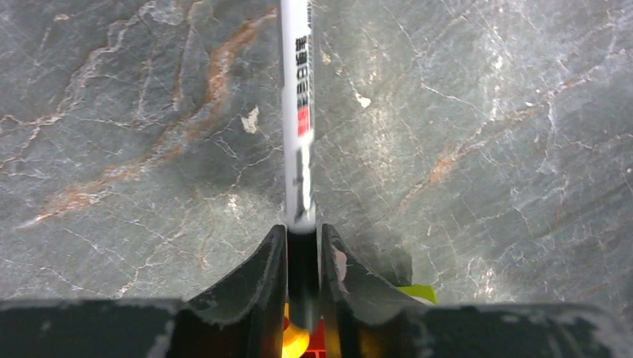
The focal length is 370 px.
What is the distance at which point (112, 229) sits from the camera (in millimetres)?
152

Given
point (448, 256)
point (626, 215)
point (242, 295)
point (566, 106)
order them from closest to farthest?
point (242, 295), point (566, 106), point (448, 256), point (626, 215)

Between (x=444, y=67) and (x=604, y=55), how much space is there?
85 millimetres

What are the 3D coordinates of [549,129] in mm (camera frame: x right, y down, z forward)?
(119, -25, 189)

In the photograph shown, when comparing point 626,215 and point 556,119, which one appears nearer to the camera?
point 556,119

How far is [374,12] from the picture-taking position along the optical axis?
141 mm

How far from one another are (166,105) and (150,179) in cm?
3.2

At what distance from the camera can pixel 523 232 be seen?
220 millimetres

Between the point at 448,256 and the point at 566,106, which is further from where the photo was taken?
the point at 448,256

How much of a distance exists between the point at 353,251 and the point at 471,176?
72 millimetres

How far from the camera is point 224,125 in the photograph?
0.475ft

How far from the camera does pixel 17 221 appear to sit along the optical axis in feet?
0.460

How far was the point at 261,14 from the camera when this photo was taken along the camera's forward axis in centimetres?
13.1

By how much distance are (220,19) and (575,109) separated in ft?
0.577

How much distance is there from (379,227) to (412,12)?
0.331 feet

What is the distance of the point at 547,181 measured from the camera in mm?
205

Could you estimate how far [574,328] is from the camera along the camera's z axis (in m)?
0.033

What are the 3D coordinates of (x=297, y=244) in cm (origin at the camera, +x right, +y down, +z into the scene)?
(-0.7, 2.3, 12.5)

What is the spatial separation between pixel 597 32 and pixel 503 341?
0.640ft

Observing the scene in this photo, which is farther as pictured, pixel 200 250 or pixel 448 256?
pixel 448 256

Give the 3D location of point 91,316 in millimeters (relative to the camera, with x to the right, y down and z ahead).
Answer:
(-22, 13, 34)

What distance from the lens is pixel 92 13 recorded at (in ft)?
0.385

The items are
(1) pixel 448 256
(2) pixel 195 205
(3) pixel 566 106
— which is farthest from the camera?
(1) pixel 448 256
